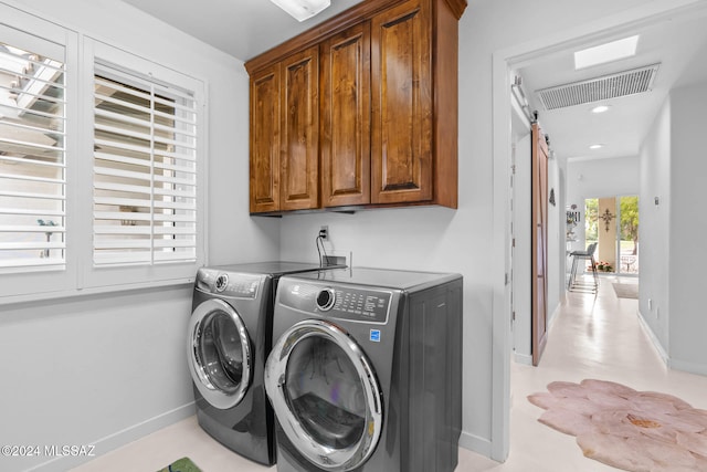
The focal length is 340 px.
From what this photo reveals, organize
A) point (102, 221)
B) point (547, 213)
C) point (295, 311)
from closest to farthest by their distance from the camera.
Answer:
point (295, 311) < point (102, 221) < point (547, 213)

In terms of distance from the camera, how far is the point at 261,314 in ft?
5.82

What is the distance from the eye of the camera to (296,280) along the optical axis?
1.64m

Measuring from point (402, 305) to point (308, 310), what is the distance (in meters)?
0.46

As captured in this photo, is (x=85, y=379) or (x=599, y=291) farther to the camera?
(x=599, y=291)

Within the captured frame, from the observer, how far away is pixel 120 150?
6.91ft

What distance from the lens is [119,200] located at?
6.47 feet

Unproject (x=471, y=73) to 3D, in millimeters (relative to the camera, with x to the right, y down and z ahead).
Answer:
(668, -923, 1948)

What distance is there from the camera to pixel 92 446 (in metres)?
1.86

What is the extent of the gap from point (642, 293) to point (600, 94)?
302cm

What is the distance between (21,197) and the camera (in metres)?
1.59

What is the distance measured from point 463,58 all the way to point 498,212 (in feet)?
3.00

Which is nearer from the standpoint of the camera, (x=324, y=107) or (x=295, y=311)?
(x=295, y=311)

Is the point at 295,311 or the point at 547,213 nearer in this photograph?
the point at 295,311

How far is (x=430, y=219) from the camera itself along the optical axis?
83.0 inches

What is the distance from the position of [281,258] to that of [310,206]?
922 millimetres

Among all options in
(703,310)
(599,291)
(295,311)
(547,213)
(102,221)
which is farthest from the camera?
(599,291)

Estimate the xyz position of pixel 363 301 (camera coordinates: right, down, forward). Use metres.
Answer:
(0.04, 0.26, 1.38)

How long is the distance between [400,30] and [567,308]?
5291mm

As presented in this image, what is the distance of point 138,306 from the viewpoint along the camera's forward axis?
2068 millimetres

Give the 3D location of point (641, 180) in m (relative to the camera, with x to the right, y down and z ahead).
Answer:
(4.18, -0.80, 4.98)

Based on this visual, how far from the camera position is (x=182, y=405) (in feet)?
7.45

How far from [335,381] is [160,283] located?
132 cm
